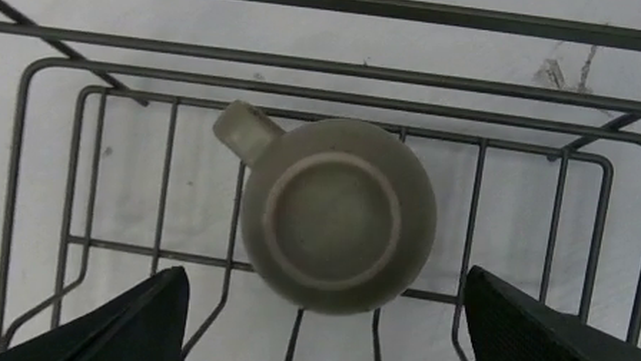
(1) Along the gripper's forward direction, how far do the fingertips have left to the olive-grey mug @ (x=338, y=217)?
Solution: Something like 0.7in.
